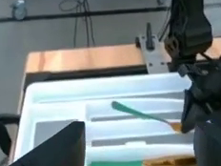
(1) Relative to the camera, is the surface at (55, 2) nearer than the surface at (109, 76)?
Solution: no
(2) camera to the surface at (143, 96) distance pls
Solution: around 0.70 metres
(3) does the camera sit more than 0.5 metres from the green handle at (137, 114)
Solution: yes
(4) The surface at (220, 2): how much farther than the surface at (145, 75)?
Solution: around 1.85 metres
(5) Range to the surface at (135, 18)?
Solution: around 2.49 metres
